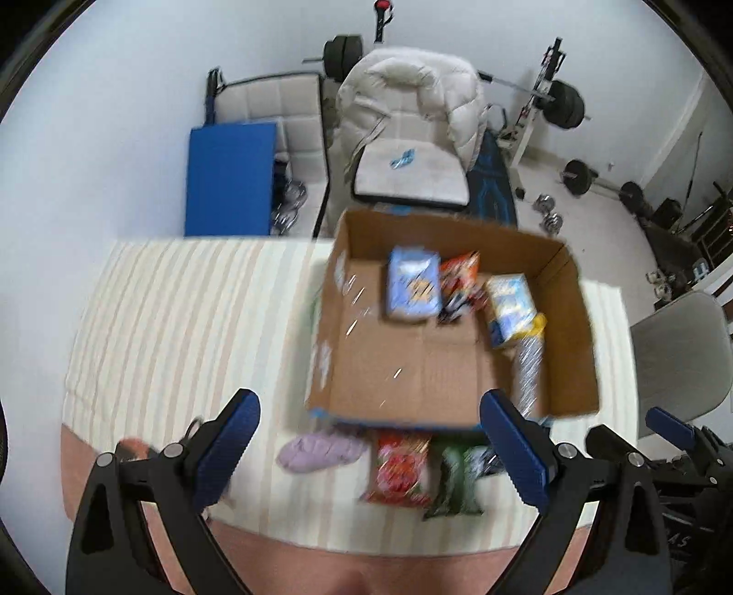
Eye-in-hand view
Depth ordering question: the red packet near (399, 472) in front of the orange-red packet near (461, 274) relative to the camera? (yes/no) Yes.
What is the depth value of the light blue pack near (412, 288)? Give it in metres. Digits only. 0.37
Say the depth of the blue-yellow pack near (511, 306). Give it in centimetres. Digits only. 35
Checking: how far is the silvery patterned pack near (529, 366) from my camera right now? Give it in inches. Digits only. 12
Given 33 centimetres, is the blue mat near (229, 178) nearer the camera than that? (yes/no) No.
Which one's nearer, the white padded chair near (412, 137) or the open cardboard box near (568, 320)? open cardboard box
